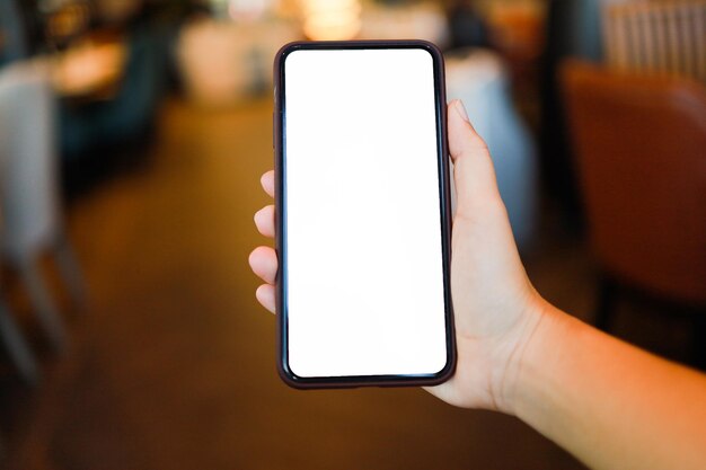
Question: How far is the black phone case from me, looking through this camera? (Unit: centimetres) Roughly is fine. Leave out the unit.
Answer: 48

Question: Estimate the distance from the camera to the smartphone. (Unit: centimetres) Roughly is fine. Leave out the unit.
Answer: 48

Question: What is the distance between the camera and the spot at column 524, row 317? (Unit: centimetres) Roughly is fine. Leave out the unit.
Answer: 50

